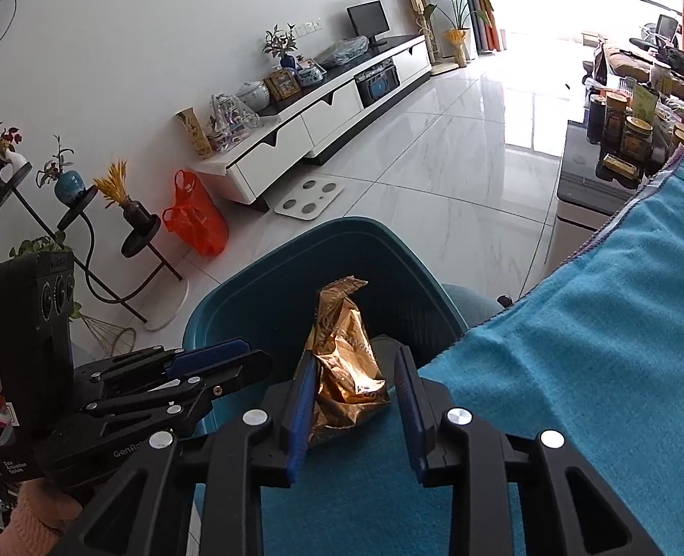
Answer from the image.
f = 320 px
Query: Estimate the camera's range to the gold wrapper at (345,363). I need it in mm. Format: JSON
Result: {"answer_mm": 124}
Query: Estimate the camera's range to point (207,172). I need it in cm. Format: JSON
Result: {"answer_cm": 143.1}
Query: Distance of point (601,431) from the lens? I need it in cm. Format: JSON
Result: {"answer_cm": 7.7}
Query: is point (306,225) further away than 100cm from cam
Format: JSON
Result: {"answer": true}
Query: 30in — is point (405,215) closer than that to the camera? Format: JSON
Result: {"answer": false}
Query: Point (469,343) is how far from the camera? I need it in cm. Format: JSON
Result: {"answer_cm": 12.8}
